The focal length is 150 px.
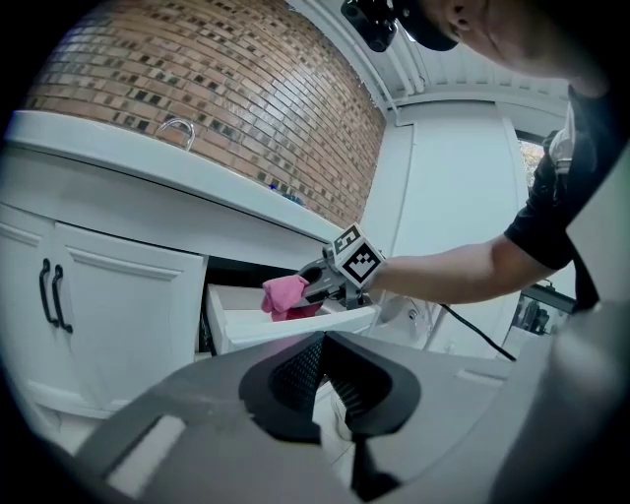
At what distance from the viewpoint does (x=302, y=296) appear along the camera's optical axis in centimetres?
25.0

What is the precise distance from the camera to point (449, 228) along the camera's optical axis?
0.901 meters

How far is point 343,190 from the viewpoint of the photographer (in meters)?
1.122

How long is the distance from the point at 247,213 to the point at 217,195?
0.071 meters

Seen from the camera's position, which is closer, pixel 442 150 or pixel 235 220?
pixel 235 220

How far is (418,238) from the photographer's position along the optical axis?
103.7 centimetres

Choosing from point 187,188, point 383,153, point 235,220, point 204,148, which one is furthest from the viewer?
point 383,153

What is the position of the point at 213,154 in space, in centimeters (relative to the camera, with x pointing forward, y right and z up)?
(50.2, -46.5, 44.2)

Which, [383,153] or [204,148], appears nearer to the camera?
[204,148]

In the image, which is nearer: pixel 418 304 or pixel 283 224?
pixel 283 224

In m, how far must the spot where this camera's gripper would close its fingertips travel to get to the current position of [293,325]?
0.041

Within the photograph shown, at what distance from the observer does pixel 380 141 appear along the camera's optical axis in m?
1.342

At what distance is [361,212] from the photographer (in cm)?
136.6

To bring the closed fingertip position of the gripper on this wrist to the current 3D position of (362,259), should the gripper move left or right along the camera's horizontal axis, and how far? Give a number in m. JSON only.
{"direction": "right", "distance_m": 0.062}

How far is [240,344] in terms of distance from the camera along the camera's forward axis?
0.291 feet

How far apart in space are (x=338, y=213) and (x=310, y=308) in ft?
3.233

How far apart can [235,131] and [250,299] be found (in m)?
0.751

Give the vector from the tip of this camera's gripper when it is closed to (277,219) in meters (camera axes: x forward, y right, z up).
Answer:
(0.162, -0.086, 0.120)

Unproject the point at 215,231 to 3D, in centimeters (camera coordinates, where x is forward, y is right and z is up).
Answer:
(23.2, -18.4, 3.9)

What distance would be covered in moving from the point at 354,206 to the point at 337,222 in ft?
0.897

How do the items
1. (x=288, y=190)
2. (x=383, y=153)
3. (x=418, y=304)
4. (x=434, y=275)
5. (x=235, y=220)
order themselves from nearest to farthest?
(x=434, y=275)
(x=235, y=220)
(x=418, y=304)
(x=288, y=190)
(x=383, y=153)

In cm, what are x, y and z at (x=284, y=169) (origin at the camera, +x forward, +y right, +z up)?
(76.2, -18.8, 47.5)

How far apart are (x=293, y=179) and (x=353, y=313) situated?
0.824 meters

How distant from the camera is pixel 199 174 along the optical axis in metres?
0.164

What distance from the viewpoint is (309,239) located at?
384 millimetres

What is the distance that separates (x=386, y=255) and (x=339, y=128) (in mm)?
1087

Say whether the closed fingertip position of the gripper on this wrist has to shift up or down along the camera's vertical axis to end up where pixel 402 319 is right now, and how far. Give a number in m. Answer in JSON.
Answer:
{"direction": "down", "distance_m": 0.253}
